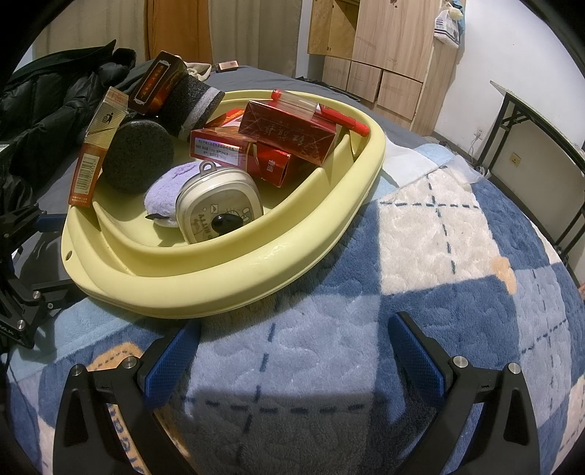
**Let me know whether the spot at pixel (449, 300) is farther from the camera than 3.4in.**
yes

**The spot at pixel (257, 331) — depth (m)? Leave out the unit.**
0.126

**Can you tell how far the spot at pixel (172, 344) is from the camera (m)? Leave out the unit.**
0.085

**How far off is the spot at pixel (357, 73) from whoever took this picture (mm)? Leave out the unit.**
1747

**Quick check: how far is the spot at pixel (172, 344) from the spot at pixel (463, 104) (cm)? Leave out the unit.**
257.6

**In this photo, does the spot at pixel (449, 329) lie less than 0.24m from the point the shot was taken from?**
yes

